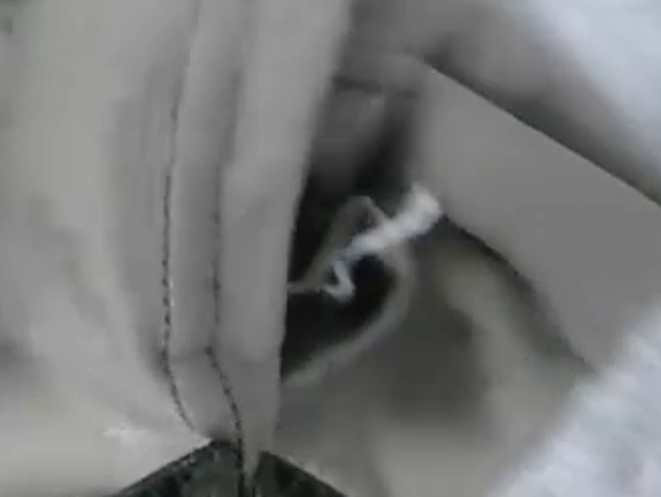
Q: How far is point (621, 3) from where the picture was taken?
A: 17.0 centimetres.
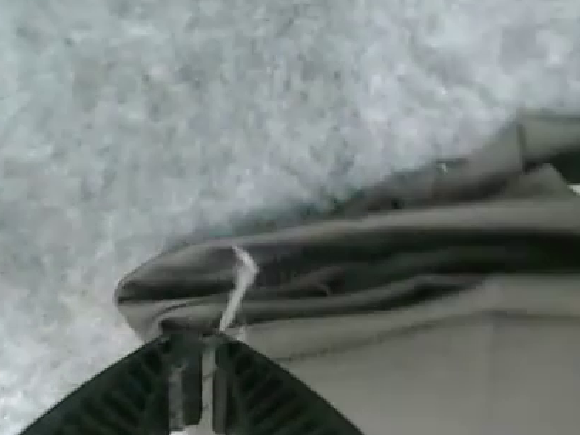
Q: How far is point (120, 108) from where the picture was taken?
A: 13.3 centimetres.
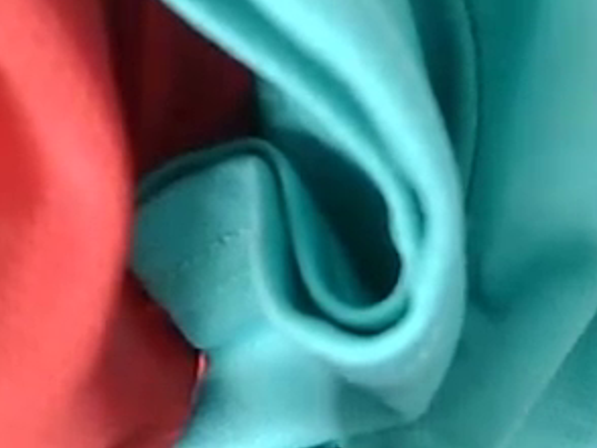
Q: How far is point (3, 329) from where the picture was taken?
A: 8.2 centimetres.
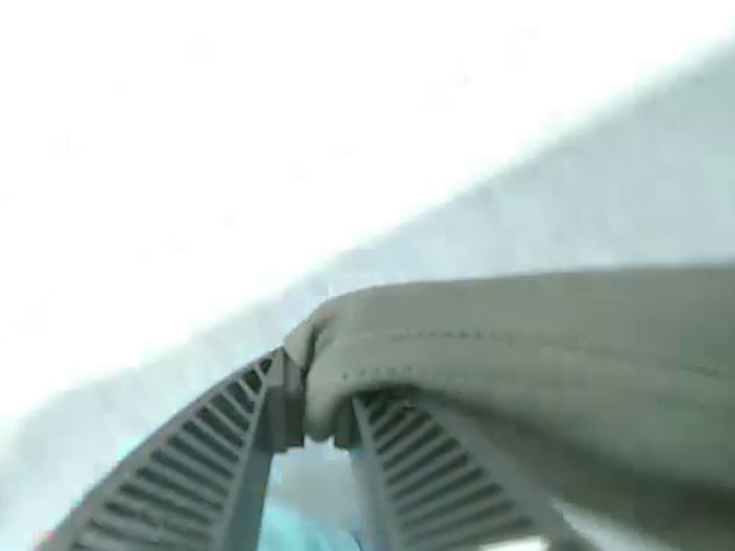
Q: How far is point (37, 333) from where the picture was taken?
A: 59.2 centimetres.
